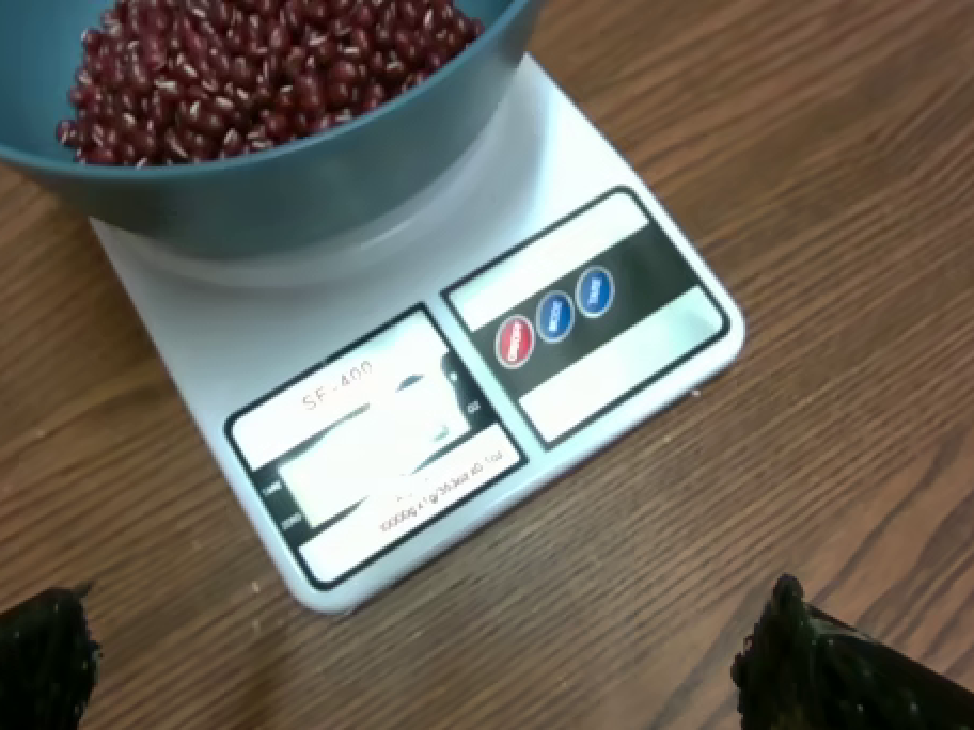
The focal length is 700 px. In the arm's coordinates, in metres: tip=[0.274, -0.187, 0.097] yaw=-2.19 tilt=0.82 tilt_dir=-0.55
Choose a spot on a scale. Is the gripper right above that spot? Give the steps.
Scale: pixel (413, 363)
Where the gripper would land: (452, 642)
Error right in the image ≈ -0.011 m
Error up in the image ≈ 0.076 m
Image right, in the arm's axes = (cos(yaw), sin(yaw)) = (cos(-2.19), sin(-2.19)) = (-0.580, -0.814)
Image up, in the arm's axes = (-sin(yaw), cos(yaw)) = (0.814, -0.580)
Move = error right × image right + error up × image up = -0.011 × (-0.580, -0.814) + 0.076 × (0.814, -0.580) = (0.068, -0.035) m
New position = tip + move = (0.274, -0.187) + (0.068, -0.035) = (0.342, -0.222) m
Length of the move = √(0.068² + (-0.035)²) = 0.076 m
Lined up (within 0.02 m)? 0.076 ≥ 0.02, so no
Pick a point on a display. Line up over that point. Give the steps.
Display: pixel (370, 447)
Where the gripper would land: (452, 642)
Error right in the image ≈ -0.023 m
Error up in the image ≈ 0.051 m
Image right, in the arm's axes = (cos(yaw), sin(yaw)) = (cos(-2.19), sin(-2.19)) = (-0.580, -0.814)
Image up, in the arm's axes = (-sin(yaw), cos(yaw)) = (0.814, -0.580)
Move = error right × image right + error up × image up = -0.023 × (-0.580, -0.814) + 0.051 × (0.814, -0.580) = (0.055, -0.011) m
New position = tip + move = (0.274, -0.187) + (0.055, -0.011) = (0.329, -0.198) m
Length of the move = √(0.055² + (-0.011)²) = 0.056 m
Lined up already (within 0.02 m)? 0.056 ≥ 0.02, so no
